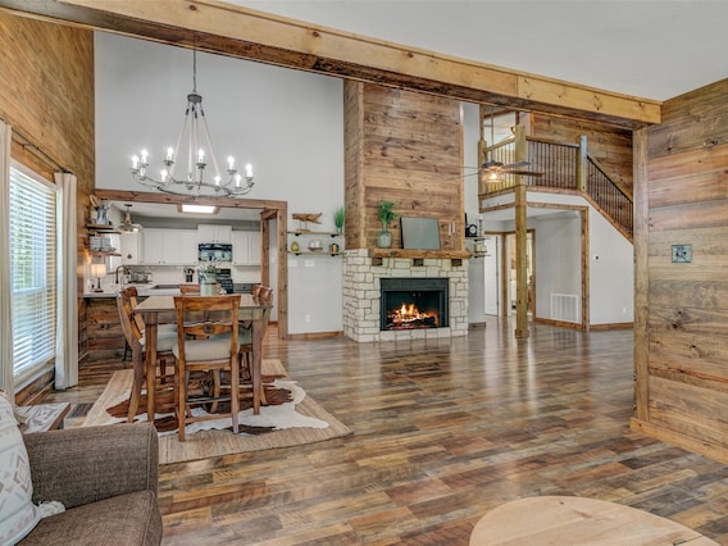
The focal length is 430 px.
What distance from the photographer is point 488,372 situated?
476cm

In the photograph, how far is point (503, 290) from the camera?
9.97m

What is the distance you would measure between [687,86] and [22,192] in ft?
16.6

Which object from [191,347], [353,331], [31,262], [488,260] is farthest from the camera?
[488,260]

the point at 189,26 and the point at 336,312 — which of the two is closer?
the point at 189,26

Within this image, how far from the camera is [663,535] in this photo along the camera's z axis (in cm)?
123

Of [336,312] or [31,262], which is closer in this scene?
[31,262]

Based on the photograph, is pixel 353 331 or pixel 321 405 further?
pixel 353 331

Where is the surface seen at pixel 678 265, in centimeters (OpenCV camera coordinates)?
(212, -5, 288)

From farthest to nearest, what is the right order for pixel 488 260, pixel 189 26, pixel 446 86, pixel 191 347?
pixel 488 260, pixel 191 347, pixel 446 86, pixel 189 26

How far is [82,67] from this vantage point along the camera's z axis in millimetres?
5427

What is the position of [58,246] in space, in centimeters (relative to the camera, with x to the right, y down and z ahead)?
(-310, -27, 434)

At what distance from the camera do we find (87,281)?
5.65 metres

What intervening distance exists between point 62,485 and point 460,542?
59.5 inches

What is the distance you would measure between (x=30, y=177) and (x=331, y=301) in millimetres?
4521

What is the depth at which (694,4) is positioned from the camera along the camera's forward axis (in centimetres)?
184

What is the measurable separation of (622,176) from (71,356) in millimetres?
10664

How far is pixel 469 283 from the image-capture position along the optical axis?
8539mm

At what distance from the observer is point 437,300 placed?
7402 mm

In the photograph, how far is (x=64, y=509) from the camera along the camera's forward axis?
1.31 m

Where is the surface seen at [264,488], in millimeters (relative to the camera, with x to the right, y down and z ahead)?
(-528, 1149, 2274)

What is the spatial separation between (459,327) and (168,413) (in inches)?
201

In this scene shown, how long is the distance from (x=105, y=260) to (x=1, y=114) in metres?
4.04
